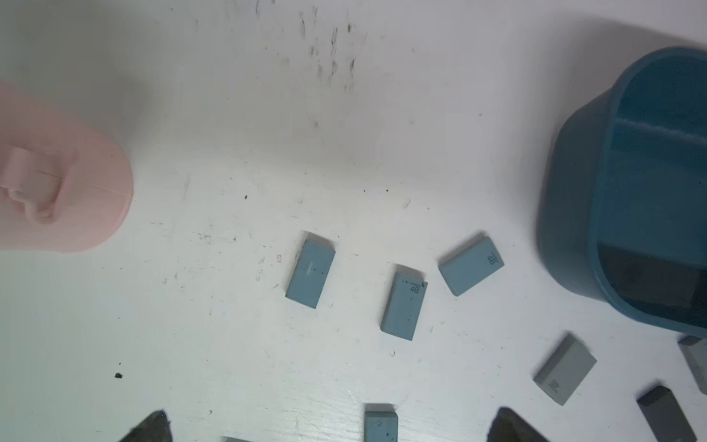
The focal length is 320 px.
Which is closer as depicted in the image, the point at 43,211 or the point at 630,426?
the point at 43,211

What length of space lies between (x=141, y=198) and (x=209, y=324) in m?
0.103

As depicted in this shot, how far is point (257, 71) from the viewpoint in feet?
0.839

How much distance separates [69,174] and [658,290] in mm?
424

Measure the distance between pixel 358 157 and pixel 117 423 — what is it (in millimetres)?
264

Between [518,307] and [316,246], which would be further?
[518,307]

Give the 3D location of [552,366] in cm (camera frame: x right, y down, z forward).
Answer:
(15.6, 10.8, 25.9)

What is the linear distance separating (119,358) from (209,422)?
0.267ft

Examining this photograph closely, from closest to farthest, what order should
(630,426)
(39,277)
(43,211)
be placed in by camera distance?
(43,211) → (39,277) → (630,426)

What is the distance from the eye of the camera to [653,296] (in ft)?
0.904

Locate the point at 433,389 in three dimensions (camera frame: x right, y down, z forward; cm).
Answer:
(6.3, 12.6, 25.3)

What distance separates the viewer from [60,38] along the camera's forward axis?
0.239m

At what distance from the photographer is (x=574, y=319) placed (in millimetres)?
271

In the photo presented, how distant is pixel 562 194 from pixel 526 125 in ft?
0.218

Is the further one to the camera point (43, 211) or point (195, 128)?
point (195, 128)

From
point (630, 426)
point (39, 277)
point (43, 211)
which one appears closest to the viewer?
point (43, 211)

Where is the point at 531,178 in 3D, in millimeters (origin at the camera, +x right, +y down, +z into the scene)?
(143, -31, 275)

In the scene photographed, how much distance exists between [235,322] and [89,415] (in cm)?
12.6

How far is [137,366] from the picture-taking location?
22.8 cm

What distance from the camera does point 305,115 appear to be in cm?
25.8

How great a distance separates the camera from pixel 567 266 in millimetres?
230

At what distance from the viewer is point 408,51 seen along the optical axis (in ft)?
0.891

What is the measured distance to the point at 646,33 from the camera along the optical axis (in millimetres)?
297
